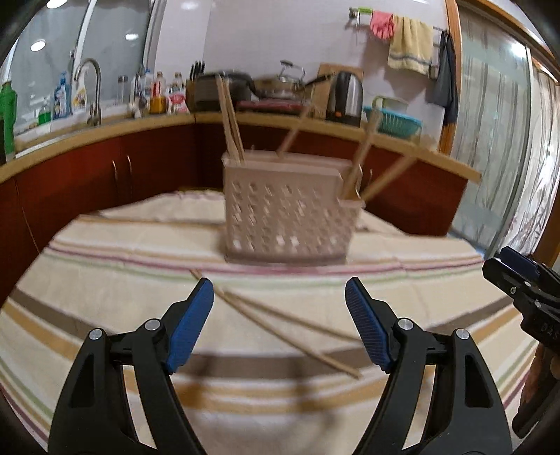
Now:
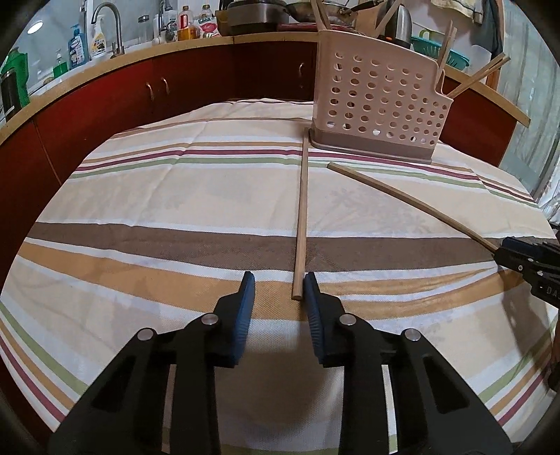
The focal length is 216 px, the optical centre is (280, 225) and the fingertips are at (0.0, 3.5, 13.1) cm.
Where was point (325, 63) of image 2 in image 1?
[226, 193]
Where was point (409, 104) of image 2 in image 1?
[310, 219]
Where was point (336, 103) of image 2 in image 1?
[238, 227]
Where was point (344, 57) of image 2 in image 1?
[241, 186]
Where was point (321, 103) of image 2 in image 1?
[228, 227]
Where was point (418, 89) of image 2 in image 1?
[318, 203]
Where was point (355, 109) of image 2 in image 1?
[255, 231]
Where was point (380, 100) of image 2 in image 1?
[278, 220]
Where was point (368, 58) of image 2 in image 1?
[263, 184]
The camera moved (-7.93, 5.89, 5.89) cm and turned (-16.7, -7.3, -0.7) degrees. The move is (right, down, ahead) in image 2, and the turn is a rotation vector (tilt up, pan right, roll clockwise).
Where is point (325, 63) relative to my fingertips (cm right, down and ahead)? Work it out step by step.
In image 1: (226, 193)
Lens distortion: too large to triangulate
Estimated depth: about 17.5 cm
Right of the camera: about 4.7 cm
Down from the camera: about -16.9 cm
Offset = (right, down, depth) - fingertips = (4.7, -16.9, 17.5) - (0.0, 3.5, 13.1) = (4.7, -20.4, 4.4) cm
Between the fingers? no
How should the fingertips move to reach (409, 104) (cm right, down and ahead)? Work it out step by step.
In image 1: (310, 219)
Lens distortion: too large to triangulate
Estimated depth: about 18.8 cm
Right of the camera: about 15.0 cm
Down from the camera: about -14.1 cm
Offset = (right, down, depth) - fingertips = (15.0, -14.1, 18.8) - (0.0, 3.5, 13.1) = (15.0, -17.6, 5.7) cm
Between the fingers? no
